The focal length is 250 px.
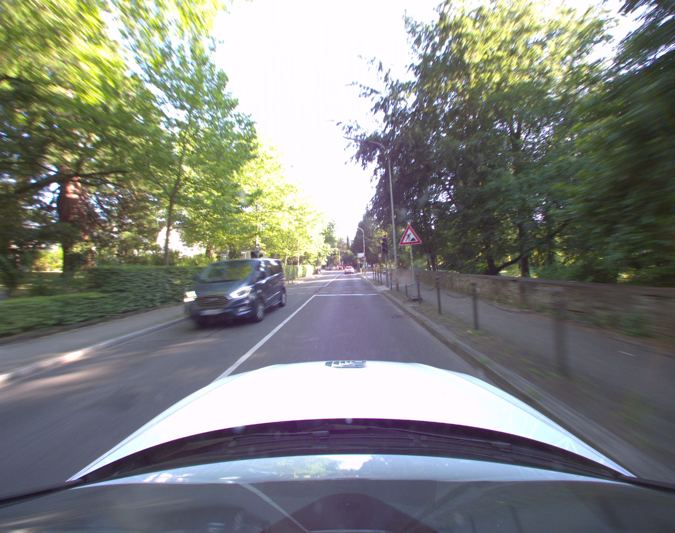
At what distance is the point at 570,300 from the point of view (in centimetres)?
550

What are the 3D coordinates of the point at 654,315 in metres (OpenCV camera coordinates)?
(4.91, 0.78, 3.97)

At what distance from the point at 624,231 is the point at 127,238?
90.3 ft

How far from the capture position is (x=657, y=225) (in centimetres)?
439

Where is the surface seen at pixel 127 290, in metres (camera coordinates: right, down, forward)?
(-7.44, 0.88, 8.76)

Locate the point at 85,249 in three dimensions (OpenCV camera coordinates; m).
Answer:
(-20.83, -1.24, 20.45)

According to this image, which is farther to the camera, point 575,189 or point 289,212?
point 289,212

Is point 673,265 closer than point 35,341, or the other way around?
point 673,265

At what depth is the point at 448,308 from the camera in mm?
7862

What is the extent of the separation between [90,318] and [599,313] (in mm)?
12917

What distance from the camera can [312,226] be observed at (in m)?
39.2

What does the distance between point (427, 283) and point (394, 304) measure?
679 cm

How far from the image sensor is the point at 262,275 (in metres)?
8.26

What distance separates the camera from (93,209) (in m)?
22.5

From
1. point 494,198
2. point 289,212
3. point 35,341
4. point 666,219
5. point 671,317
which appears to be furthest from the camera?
point 289,212

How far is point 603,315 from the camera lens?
477 cm

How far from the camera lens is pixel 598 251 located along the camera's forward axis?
20.0 feet

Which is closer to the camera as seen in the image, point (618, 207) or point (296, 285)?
point (618, 207)

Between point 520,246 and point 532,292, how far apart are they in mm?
4844

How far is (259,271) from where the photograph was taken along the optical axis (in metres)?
8.26

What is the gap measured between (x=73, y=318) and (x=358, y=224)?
231 feet

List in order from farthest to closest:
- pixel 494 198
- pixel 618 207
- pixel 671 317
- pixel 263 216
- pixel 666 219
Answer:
pixel 263 216 → pixel 494 198 → pixel 618 207 → pixel 666 219 → pixel 671 317

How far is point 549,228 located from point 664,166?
21.9 feet
